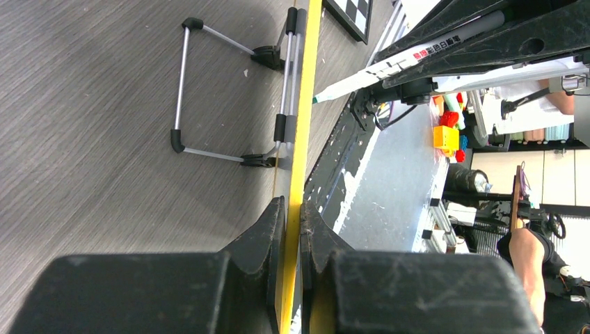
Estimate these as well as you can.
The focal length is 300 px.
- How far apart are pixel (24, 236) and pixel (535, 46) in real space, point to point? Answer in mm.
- Roughly 367 millimeters.
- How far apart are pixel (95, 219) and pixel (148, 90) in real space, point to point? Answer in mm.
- Roughly 136 millimeters.
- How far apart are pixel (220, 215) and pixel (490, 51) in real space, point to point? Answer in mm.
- Roughly 314 millimeters.
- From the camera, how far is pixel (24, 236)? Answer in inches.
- Estimated at 9.4 inches.
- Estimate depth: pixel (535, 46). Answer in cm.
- Pixel (535, 46) sits about 14.8 centimeters away.
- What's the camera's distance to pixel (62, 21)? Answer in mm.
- Somewhere near 257 millimeters.
